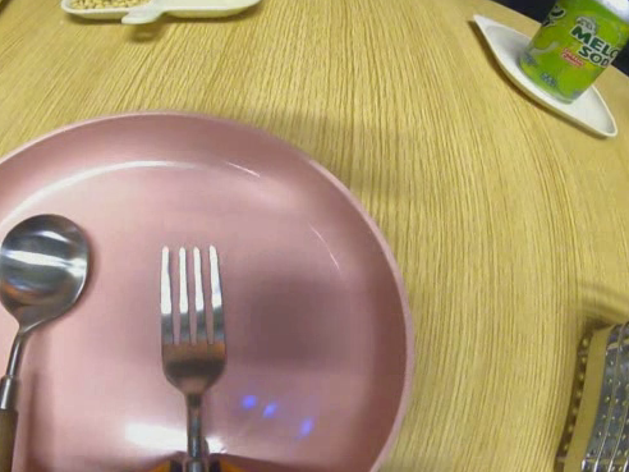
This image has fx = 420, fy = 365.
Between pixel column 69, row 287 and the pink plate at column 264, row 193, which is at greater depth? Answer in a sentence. The pink plate at column 264, row 193, it's more distant.
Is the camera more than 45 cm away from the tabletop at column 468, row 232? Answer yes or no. No
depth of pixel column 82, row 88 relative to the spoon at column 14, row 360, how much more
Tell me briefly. About 9.5 cm further away.
